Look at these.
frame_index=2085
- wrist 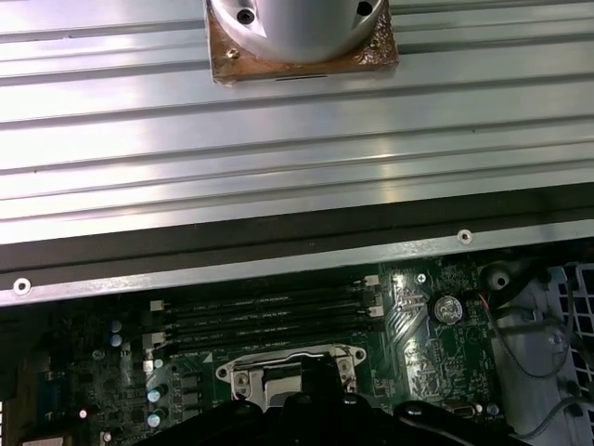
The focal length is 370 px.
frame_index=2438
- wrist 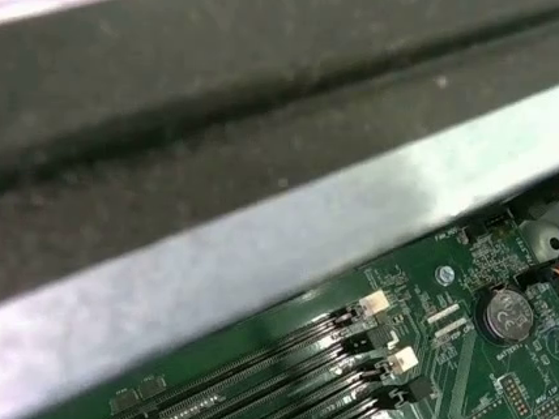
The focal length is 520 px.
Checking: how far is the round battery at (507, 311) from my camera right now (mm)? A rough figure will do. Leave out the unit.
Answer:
191
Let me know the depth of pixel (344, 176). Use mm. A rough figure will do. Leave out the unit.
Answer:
30
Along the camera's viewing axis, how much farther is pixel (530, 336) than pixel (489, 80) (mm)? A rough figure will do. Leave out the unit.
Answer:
157
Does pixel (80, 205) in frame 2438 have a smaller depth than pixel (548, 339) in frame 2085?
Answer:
yes
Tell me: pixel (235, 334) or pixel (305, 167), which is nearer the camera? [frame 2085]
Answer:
pixel (235, 334)
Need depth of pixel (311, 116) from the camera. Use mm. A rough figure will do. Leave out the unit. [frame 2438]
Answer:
30
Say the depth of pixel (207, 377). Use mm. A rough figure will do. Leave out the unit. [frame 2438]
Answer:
164
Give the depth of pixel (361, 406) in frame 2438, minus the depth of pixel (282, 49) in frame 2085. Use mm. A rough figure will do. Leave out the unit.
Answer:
-121
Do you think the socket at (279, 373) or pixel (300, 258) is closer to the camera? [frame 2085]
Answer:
pixel (300, 258)
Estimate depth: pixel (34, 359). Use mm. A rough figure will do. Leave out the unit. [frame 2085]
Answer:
220
